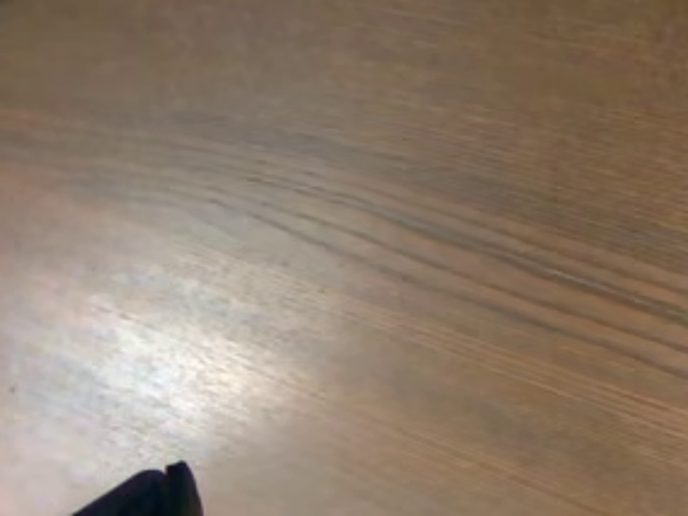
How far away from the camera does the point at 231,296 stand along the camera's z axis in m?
0.374

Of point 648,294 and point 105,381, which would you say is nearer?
point 648,294

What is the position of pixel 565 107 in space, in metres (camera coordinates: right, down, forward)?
(0.076, -0.052, 0.261)

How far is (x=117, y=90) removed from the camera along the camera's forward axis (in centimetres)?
37.9

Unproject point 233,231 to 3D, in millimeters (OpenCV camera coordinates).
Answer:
(-47, -12, 362)

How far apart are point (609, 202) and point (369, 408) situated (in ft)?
0.471

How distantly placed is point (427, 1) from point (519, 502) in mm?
199

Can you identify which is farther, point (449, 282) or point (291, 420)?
point (291, 420)

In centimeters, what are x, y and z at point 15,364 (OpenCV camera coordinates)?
(-18.3, 6.0, 48.4)

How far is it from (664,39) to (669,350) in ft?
0.347

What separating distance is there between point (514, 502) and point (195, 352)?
17.1 centimetres

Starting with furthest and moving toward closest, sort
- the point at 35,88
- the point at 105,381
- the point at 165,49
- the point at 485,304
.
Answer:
the point at 105,381 > the point at 35,88 > the point at 165,49 > the point at 485,304

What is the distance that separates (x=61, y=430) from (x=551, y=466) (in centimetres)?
29.6

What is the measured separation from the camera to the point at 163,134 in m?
0.370

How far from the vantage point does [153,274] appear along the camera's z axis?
39.9 cm

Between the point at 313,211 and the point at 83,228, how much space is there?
0.471 feet

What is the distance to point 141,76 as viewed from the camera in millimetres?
368

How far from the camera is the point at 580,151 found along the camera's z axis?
261 millimetres

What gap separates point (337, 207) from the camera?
1.069 ft

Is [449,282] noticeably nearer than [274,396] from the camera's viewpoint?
Yes

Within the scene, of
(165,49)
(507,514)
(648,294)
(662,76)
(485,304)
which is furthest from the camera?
(165,49)

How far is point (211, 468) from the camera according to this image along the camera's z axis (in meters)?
0.414

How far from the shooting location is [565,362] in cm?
28.6
